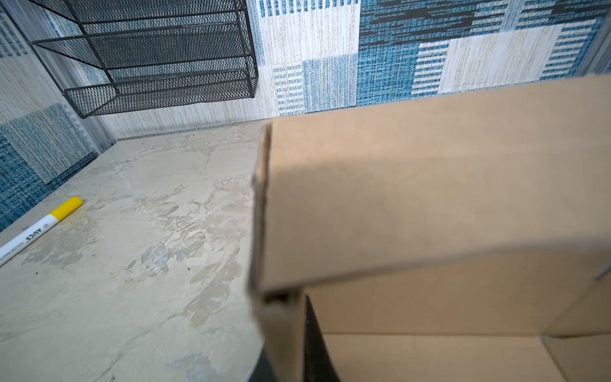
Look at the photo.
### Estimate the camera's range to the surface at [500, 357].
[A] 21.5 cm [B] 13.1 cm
B

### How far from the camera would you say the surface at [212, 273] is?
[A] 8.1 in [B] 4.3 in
A

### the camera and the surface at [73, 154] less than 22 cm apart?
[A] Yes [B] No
B

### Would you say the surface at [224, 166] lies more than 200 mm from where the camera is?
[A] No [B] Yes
B

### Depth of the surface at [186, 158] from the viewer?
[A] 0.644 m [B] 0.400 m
B

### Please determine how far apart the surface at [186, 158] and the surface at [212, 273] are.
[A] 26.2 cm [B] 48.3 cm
A

